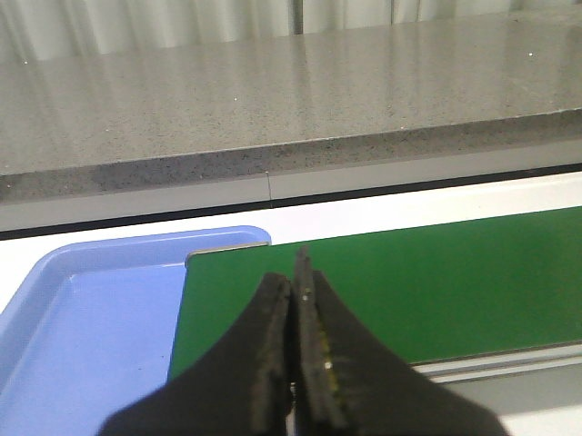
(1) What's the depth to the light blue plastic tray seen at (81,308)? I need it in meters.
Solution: Roughly 0.471 m from the viewpoint.
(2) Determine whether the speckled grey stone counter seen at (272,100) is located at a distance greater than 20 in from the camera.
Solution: Yes.
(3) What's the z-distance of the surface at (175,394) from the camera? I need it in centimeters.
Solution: It's roughly 6.4 cm from the lens.
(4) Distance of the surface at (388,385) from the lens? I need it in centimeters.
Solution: Looks like 6.6 cm.
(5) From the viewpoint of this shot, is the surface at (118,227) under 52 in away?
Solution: Yes.
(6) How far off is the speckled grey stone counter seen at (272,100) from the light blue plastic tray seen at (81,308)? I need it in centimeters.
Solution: ~41.3 cm
